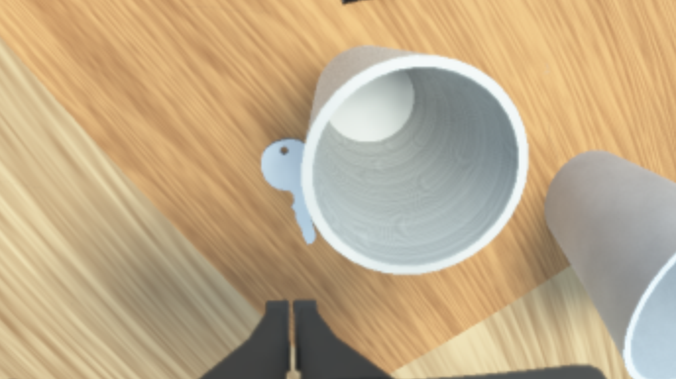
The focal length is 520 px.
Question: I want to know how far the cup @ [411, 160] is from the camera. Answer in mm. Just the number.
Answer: 213

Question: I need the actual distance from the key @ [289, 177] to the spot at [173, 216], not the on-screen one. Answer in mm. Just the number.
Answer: 62

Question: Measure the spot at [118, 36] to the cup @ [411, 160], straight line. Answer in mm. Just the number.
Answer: 139

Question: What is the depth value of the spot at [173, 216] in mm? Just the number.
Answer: 247

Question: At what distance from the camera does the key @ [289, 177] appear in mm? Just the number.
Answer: 243

